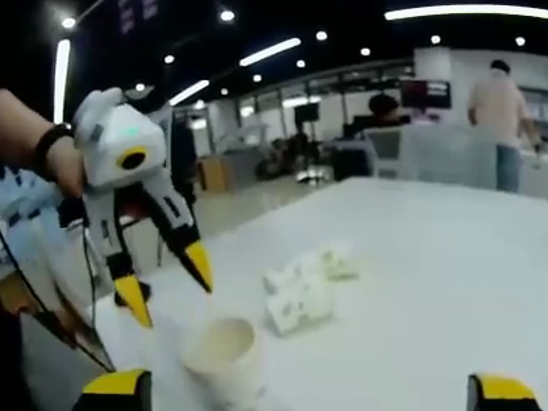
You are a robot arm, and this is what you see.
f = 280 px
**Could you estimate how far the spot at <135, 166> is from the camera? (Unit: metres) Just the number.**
0.215

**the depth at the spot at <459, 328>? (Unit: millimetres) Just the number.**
282

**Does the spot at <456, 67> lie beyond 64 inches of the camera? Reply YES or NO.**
YES

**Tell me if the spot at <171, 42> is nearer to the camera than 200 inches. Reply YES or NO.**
YES

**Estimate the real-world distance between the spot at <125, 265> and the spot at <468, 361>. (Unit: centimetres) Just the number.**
37.8

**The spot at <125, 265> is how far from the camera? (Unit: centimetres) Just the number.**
22.1

